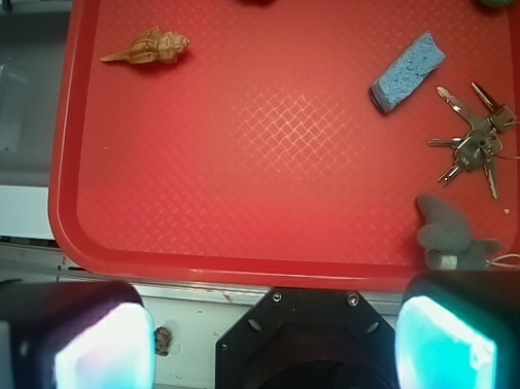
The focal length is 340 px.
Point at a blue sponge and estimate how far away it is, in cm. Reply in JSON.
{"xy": [408, 71], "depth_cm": 28.4}
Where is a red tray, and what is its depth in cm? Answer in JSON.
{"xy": [260, 187], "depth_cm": 29.9}
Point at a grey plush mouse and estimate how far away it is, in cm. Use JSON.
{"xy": [449, 232], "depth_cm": 25.1}
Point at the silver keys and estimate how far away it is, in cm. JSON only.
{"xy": [475, 140], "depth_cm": 29.2}
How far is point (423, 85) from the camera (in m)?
0.303
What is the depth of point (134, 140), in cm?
30.7
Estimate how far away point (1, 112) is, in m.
0.336
